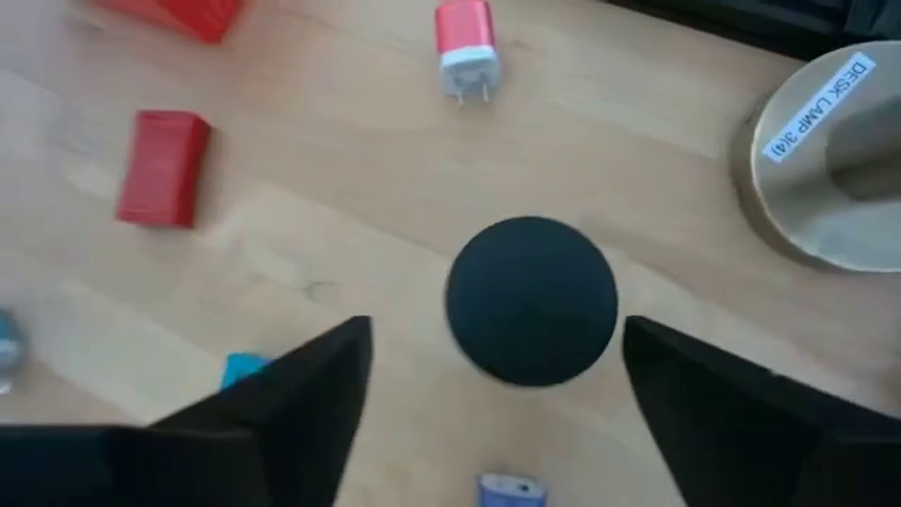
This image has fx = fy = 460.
Report the point-to-point distance between the red block seen at (164, 169) and the red plug seen at (462, 42). Measure in centimeters. -> 17.0 cm
Okay, and how long is the red block? Measure in centimeters. -> 6.4 cm
how far away is the red block from the camera in this shot
Measure in centimeters. -> 24.0 cm
